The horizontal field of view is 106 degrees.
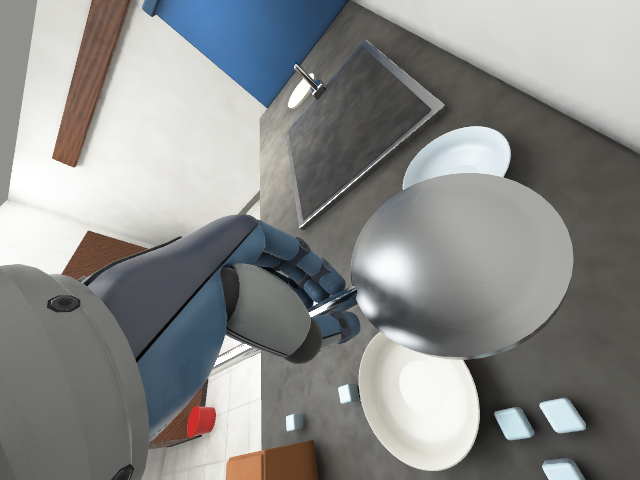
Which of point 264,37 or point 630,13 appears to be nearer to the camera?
point 630,13

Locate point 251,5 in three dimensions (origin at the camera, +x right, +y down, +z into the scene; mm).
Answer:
(-357, -1223, 1256)

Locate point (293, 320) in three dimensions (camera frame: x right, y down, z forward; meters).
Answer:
(-0.009, 0.029, 0.086)

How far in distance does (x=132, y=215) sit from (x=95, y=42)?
6.510 ft

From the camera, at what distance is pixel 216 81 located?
225.7 cm

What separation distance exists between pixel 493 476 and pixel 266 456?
33.3 centimetres

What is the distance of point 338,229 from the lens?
0.672 metres

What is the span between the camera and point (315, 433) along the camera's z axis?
19.26 inches

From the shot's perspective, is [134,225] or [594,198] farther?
[134,225]

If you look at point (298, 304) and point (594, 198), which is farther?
point (594, 198)

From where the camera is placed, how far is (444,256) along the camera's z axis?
0.116 m

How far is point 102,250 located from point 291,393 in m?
2.907

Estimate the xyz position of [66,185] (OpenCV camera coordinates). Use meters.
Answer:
(-2.931, -0.630, 2.784)

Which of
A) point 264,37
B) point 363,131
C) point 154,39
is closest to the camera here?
point 363,131

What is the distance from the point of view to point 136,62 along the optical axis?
2.062 m

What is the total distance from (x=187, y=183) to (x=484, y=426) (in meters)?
3.421

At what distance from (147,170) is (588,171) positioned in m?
3.504

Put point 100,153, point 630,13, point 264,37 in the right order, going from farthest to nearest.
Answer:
point 100,153 → point 264,37 → point 630,13

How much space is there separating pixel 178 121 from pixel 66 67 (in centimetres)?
84.1

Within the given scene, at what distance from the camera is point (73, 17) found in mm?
1809

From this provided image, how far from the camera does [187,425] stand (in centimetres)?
216.6

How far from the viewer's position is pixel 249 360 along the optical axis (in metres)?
2.143

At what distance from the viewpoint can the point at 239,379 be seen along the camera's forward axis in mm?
2143
